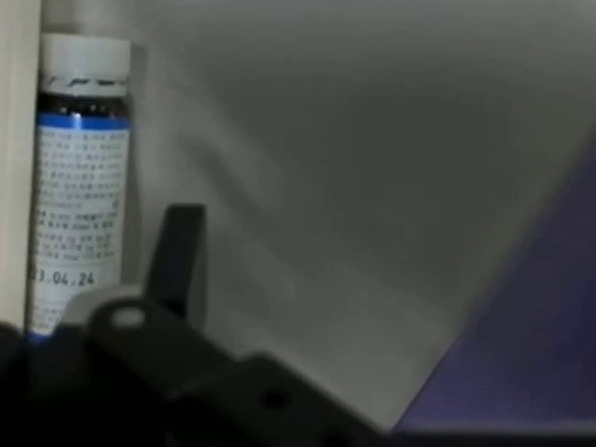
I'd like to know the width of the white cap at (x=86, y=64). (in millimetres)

15 mm

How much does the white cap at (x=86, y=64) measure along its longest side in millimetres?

I make the white cap at (x=86, y=64) about 21 mm.

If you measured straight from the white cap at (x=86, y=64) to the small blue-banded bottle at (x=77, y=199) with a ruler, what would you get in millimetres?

About 33 mm.

